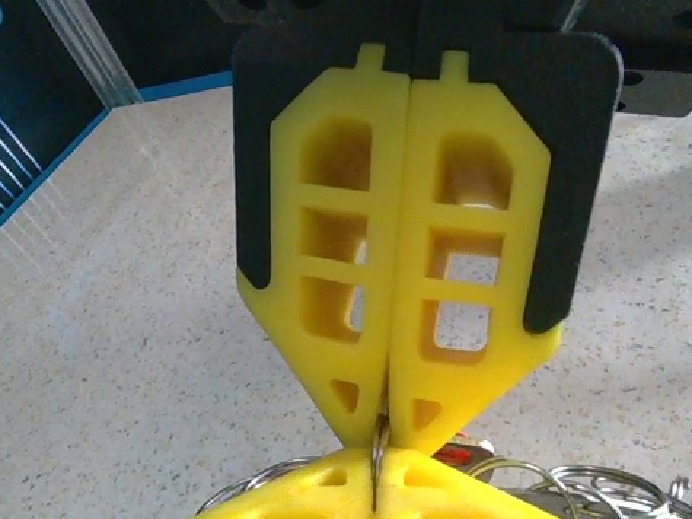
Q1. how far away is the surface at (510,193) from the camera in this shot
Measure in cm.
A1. 7.5

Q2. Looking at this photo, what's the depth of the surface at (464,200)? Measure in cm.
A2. 8.6

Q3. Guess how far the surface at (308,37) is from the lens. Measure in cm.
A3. 7.8

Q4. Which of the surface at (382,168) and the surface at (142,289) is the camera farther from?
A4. surface at (142,289)

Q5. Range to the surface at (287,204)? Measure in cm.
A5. 8.4

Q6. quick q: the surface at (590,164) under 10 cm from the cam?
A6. Yes.

